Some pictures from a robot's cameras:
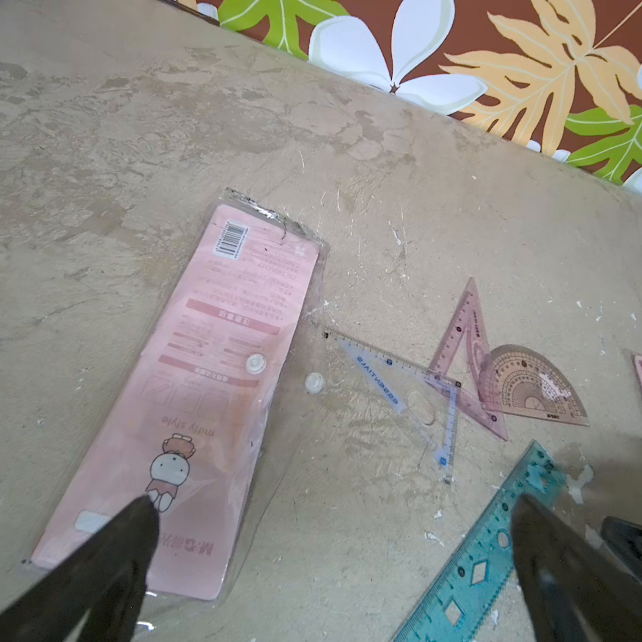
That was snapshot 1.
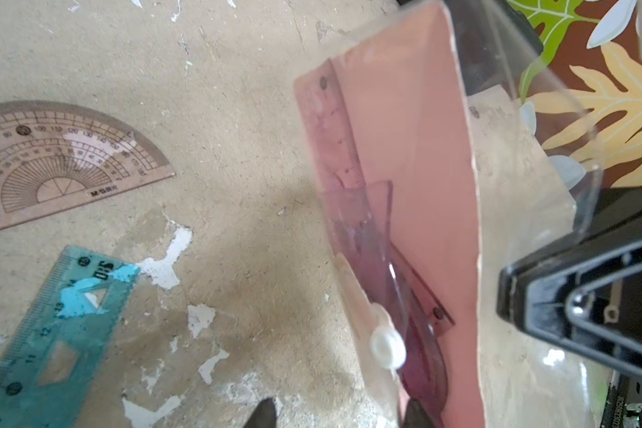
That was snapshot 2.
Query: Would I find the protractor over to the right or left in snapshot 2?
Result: left
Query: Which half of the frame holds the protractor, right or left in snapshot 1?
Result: right
